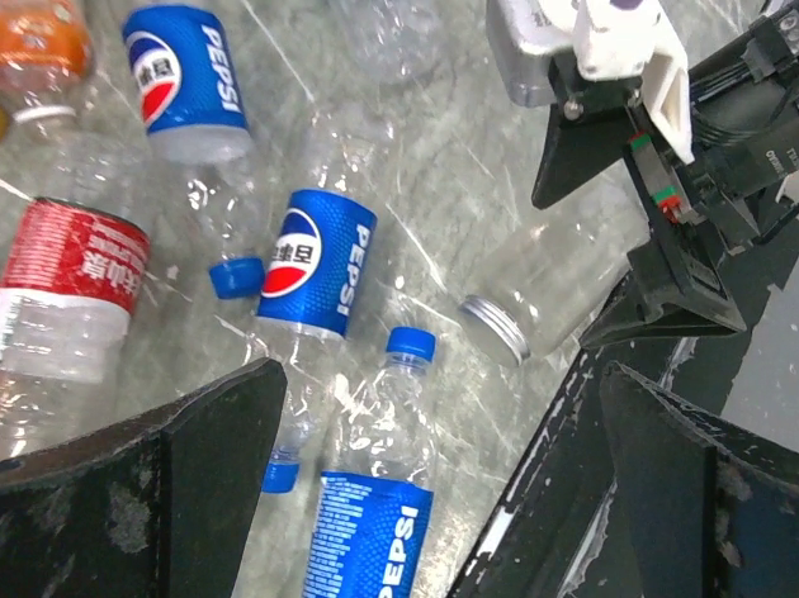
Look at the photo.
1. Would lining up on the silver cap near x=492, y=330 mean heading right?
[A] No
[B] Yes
[B] Yes
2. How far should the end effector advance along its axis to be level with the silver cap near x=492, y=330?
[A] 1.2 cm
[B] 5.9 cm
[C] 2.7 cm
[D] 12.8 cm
[D] 12.8 cm
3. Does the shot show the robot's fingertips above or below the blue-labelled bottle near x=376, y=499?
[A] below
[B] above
[B] above
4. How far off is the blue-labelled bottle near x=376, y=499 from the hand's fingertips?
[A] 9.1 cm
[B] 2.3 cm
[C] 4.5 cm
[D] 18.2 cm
[D] 18.2 cm
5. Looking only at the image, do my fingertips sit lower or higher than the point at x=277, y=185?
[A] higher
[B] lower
[B] lower
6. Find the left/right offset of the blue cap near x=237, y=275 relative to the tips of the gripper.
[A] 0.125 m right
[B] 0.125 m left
[B] 0.125 m left
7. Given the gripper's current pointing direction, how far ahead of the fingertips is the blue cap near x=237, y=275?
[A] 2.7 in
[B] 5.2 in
[B] 5.2 in
